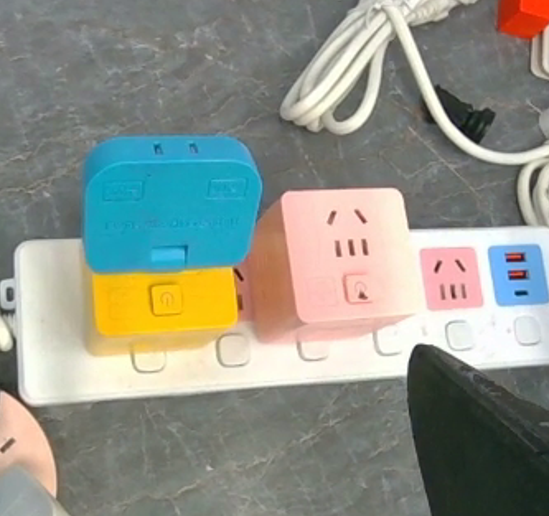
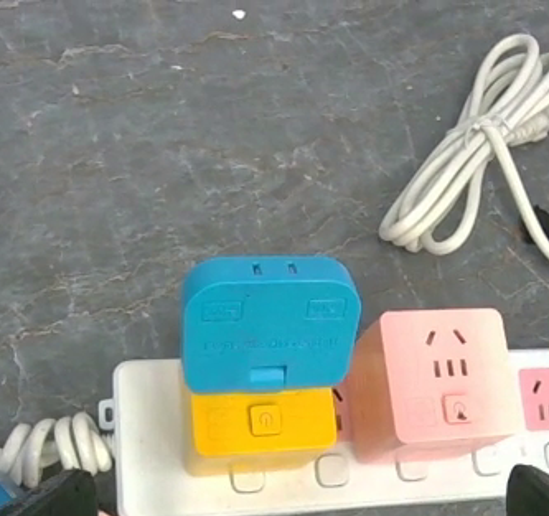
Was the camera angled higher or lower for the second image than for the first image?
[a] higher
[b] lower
[a] higher
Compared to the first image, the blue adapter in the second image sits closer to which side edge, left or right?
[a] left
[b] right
[b] right
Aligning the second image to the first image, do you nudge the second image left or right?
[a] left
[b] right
[a] left
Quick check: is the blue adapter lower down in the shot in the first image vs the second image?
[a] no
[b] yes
[a] no
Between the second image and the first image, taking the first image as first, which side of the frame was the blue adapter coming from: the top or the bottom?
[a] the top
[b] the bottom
[a] the top
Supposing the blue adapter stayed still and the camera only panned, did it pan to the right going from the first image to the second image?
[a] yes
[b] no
[b] no
